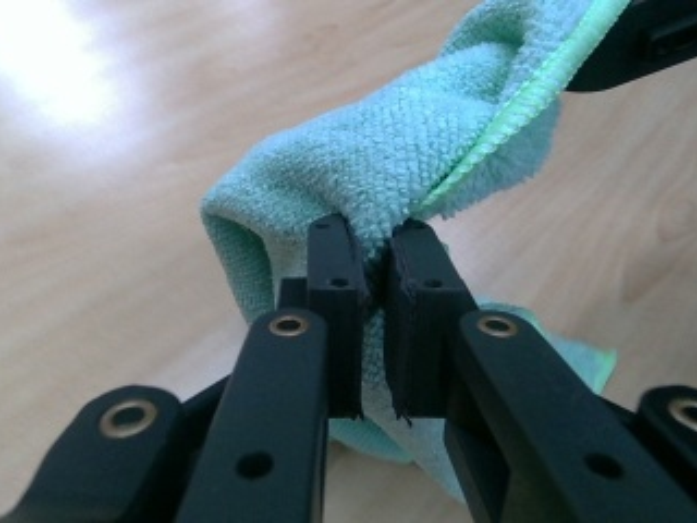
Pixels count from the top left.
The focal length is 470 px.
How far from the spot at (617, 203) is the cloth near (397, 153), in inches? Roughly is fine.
Approximately 9 in.

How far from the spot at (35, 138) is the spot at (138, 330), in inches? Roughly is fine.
Approximately 6 in.

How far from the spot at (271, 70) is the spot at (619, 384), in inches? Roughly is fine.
Approximately 11 in.

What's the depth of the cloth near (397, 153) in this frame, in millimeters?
Approximately 110 mm.

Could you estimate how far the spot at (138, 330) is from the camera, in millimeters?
Approximately 213 mm.

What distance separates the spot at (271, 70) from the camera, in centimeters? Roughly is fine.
Approximately 33 cm.

